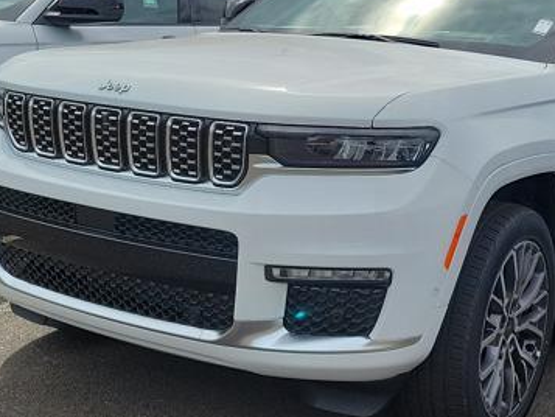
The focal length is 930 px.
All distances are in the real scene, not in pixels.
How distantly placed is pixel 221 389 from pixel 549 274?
135 centimetres

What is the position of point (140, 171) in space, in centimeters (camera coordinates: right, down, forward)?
(-42, -11, 291)

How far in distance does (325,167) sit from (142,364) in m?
1.65

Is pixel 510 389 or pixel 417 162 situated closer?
pixel 417 162

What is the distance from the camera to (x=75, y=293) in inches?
123

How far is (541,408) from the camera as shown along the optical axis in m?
3.67

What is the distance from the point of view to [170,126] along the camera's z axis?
2800 mm

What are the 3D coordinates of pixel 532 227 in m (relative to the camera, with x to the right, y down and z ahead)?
(0.87, 0.07, 3.14)

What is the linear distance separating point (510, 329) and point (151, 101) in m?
1.44

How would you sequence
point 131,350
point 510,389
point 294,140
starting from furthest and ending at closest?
point 131,350, point 510,389, point 294,140

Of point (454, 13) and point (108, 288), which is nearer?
point (108, 288)

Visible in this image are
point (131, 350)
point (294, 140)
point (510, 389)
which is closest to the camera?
point (294, 140)

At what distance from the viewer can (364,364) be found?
2.68 meters

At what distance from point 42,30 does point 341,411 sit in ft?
10.6

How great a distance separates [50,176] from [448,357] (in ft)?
4.61

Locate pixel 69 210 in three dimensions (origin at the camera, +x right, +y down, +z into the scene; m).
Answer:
(-0.66, 0.01, 3.04)

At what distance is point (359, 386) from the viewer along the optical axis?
2898 mm

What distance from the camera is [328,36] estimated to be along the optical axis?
3826 millimetres

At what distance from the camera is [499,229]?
298cm

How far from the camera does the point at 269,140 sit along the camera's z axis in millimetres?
2655

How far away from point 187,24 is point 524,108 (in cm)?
342

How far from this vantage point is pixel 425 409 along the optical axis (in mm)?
2999
